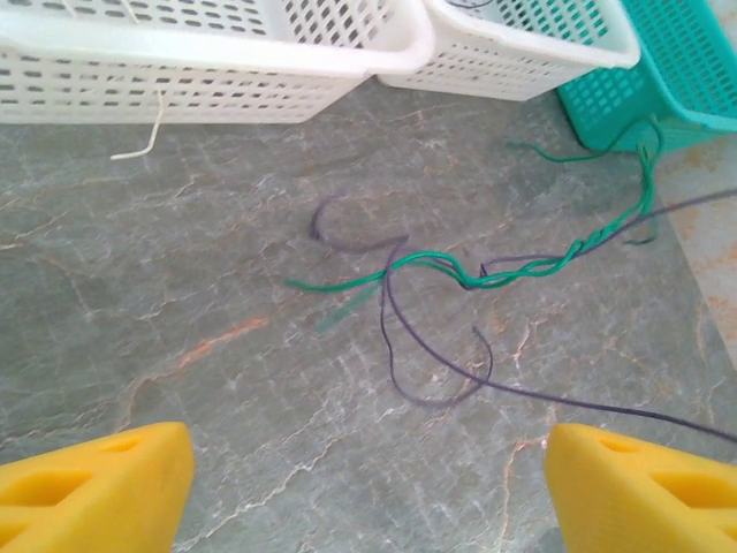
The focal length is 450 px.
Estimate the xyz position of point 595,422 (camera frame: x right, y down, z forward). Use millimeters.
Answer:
(191, 118, 368)

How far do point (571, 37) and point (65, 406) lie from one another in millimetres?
510

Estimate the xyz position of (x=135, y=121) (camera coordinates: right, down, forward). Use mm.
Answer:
(-130, -89, 256)

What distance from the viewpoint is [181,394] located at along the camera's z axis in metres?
0.23

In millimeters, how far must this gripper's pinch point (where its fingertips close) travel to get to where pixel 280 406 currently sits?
169

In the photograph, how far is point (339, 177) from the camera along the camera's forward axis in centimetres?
32.7

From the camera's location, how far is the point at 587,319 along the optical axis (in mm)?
408

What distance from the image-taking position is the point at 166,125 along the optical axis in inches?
10.93

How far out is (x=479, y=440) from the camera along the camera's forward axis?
0.31 m

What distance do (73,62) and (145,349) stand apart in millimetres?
133

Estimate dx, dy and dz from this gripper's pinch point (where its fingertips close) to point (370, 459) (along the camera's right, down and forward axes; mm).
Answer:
(3, 72, 173)

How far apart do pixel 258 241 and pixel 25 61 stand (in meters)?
0.14

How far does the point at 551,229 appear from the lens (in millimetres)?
429

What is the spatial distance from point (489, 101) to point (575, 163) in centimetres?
12.3

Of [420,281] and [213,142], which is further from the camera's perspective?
[420,281]

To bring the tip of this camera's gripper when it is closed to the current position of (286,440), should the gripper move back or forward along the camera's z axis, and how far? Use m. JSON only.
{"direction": "forward", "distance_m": 0.154}

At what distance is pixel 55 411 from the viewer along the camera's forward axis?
20.3 centimetres

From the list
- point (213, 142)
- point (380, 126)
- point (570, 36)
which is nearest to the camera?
point (213, 142)

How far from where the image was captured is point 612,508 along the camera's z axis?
71 mm

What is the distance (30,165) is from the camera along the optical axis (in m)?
0.23

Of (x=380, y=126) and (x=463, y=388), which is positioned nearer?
(x=463, y=388)

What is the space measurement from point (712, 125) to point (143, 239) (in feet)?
1.67

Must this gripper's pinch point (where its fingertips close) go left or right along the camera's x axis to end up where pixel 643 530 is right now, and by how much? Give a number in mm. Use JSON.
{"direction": "right", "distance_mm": 39}

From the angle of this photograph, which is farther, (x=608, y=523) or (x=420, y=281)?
(x=420, y=281)

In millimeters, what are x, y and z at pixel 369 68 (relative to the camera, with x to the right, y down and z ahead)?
(3, -104, 225)

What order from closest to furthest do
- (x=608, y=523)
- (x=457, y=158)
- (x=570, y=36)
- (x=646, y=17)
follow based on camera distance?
(x=608, y=523)
(x=457, y=158)
(x=570, y=36)
(x=646, y=17)

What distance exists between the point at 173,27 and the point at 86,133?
98 mm
